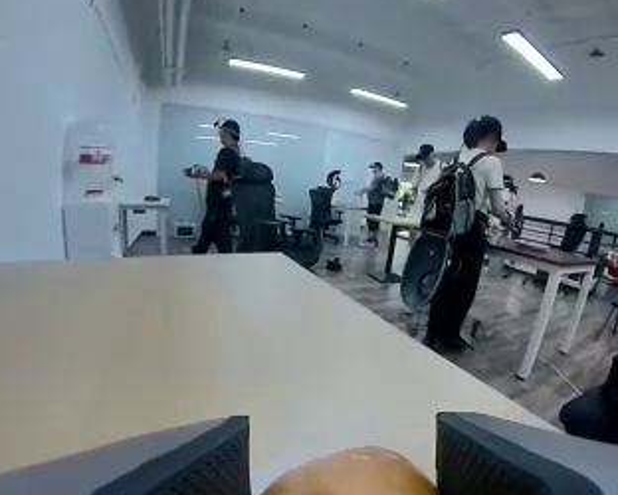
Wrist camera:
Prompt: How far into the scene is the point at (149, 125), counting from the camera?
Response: It's roughly 4.19 m from the lens.

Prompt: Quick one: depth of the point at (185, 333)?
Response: Around 0.37 m.

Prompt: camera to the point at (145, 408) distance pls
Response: Estimated at 0.22 m.

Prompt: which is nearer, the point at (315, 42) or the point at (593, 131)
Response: The point at (593, 131) is closer to the camera.

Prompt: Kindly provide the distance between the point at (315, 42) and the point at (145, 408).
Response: Roughly 5.33 m in a straight line.

